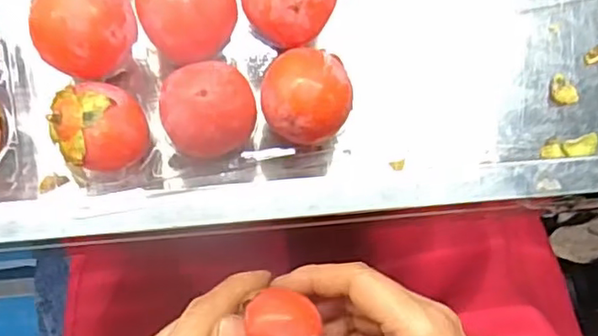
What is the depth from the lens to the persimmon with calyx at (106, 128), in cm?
26.9
